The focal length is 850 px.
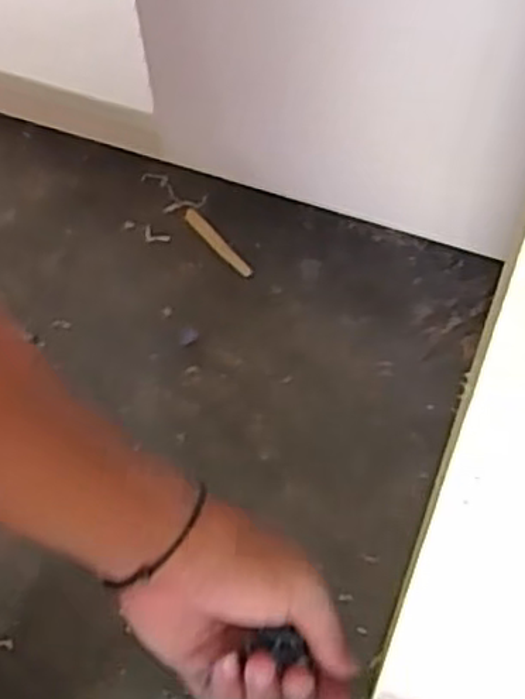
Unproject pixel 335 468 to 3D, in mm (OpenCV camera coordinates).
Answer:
(43, 70, 532)

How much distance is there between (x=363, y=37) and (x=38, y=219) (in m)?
0.30

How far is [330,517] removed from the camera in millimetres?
519

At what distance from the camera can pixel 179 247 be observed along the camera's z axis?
0.62 m

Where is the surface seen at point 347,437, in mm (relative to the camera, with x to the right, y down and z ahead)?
(52, 52, 541)

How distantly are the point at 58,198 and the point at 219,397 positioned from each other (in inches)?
8.82

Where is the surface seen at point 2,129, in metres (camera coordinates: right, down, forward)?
(-0.218, -0.184, 0.684)

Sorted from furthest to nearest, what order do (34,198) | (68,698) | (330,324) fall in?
(34,198)
(330,324)
(68,698)

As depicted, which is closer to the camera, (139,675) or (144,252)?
(139,675)

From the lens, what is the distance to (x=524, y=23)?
42.6 centimetres

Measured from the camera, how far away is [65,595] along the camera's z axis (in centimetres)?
49.5

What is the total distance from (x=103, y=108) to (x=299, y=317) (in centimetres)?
20.4

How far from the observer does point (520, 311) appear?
218mm

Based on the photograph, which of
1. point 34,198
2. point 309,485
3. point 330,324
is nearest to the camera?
point 309,485

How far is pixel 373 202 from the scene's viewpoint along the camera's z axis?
564mm

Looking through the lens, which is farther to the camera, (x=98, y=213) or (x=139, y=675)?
(x=98, y=213)

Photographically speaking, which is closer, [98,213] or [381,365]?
[381,365]

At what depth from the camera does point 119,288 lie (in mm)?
611

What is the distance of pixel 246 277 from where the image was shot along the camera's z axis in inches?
24.00

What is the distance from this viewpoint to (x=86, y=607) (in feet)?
1.61

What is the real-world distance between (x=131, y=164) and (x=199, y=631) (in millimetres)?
378

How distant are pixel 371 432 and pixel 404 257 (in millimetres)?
140

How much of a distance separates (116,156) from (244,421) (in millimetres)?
251
